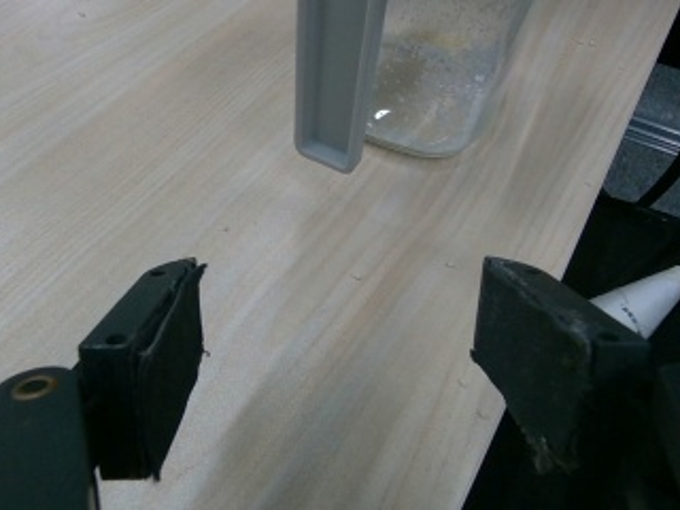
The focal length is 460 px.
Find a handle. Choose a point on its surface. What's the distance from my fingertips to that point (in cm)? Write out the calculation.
Where the fingertips would meet: at (343, 285), depth ≈ 11.4 cm
Handle: at (338, 24), depth ≈ 11.8 cm
Ahead = object depth - fingertip depth = 11.8 - 11.4 = 0.4 cm
Right of the fingertips ≈ -0.1 cm
Down from the fingertips ≈ -6.7 cm
Straight-line distance = √(ahead² + right² + down²) = √(0.4² + (-0.1)² + (-6.7)²) = 6.7 cm
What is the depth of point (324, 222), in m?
0.17
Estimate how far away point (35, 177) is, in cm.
18.0
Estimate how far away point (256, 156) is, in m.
0.19
